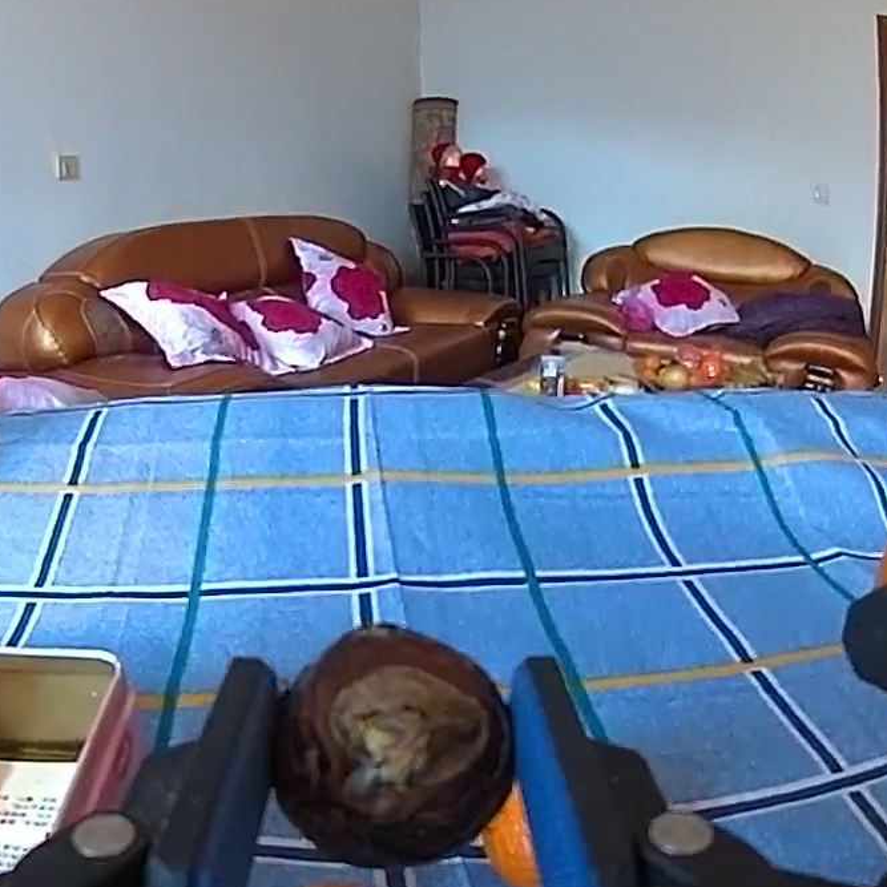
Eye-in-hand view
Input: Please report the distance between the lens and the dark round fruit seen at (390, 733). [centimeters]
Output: From where the picture was taken, the dark round fruit seen at (390, 733) is about 10.6 cm away.
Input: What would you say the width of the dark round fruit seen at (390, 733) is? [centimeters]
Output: The real-world width of the dark round fruit seen at (390, 733) is close to 3.4 cm.
